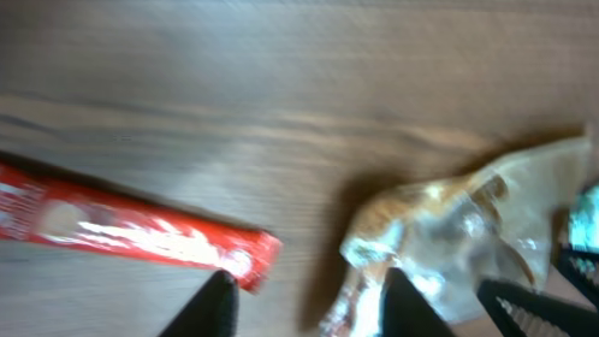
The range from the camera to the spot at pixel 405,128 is 220 mm.
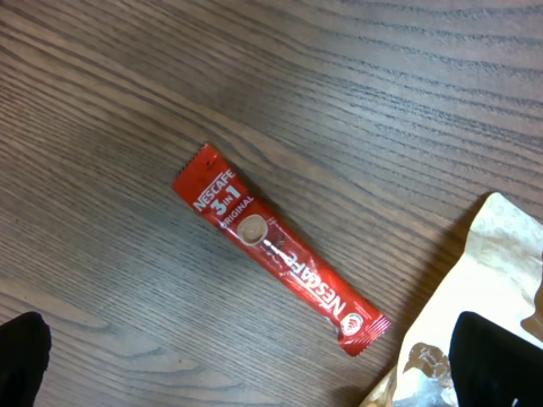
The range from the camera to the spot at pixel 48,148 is 211 mm.
